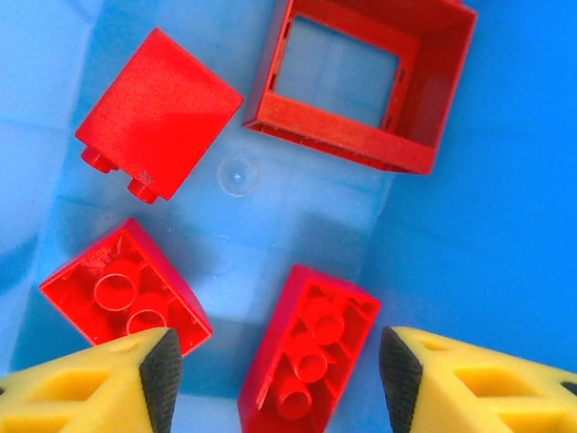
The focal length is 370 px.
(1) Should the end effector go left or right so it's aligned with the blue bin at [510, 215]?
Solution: Right
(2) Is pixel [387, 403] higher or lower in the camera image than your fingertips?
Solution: Lower
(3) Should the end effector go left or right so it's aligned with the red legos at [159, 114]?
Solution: Left
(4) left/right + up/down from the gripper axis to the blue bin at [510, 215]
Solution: 6.2 centimeters to the right and 2.6 centimeters up
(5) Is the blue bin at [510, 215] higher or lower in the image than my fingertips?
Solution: Higher
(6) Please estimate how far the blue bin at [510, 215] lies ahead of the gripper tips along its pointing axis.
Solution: Roughly 2.1 centimeters
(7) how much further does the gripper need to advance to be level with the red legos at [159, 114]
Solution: Roughly 3.8 centimeters
